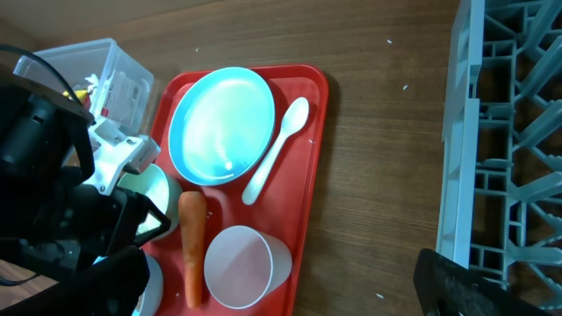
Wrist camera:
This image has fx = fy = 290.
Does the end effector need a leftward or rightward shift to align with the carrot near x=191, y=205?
Pretty sure it's left.
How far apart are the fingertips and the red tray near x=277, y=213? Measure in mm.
About 272 mm.
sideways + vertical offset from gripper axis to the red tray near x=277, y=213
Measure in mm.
Shift 2 mm to the left and 145 mm down.
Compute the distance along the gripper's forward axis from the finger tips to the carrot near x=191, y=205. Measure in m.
0.245 m from the fingertips.
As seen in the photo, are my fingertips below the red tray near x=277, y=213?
Yes.
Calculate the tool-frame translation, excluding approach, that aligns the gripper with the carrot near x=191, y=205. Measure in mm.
In the gripper's own frame, pointing the fingers straight at the carrot near x=191, y=205 calls for a shift of 116 mm to the left and 145 mm down.
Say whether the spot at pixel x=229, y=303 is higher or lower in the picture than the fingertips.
The spot at pixel x=229, y=303 is lower in the picture.
